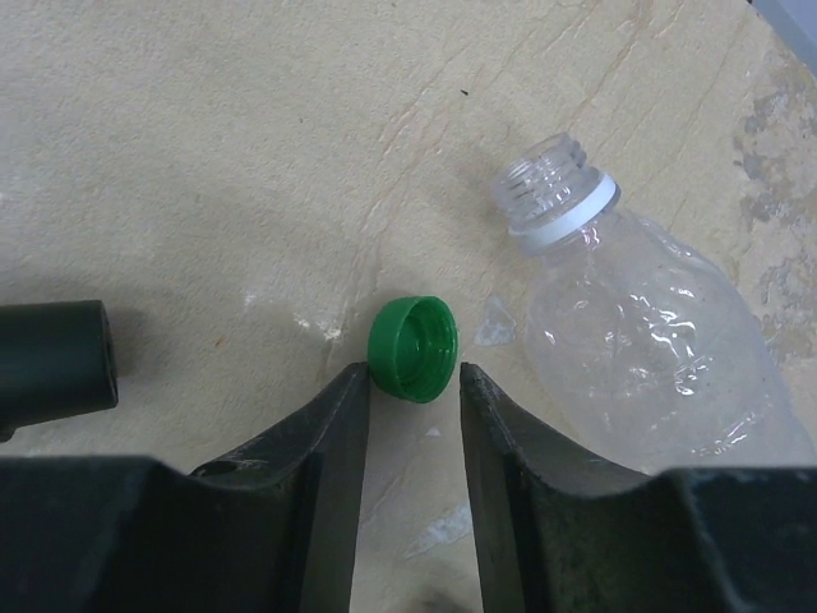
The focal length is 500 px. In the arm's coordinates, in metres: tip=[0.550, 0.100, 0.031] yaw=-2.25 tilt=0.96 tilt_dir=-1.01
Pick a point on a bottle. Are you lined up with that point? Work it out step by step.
Bottle: pixel (645, 345)
Where the gripper would land if lowered straight down: (408, 373)
Error right in the picture ~ 0.051 m
Error up in the picture ~ 0.010 m
Picture right, in the arm's axes = (cos(yaw), sin(yaw)) = (cos(-2.25), sin(-2.25)) = (-0.628, -0.778)
Picture up, in the arm's axes = (-sin(yaw), cos(yaw)) = (0.778, -0.628)
Move = error right * picture right + error up * picture up = 0.051 * (-0.628, -0.778) + 0.010 * (0.778, -0.628) = (-0.024, -0.046) m
Target = tip + move = (0.550, 0.100) + (-0.024, -0.046) = (0.526, 0.054) m
Distance to move = sqrt((-0.024)**2 + (-0.046)**2) = 0.052 m
Lined up (within 0.02 m)? 0.052 >= 0.02, so no
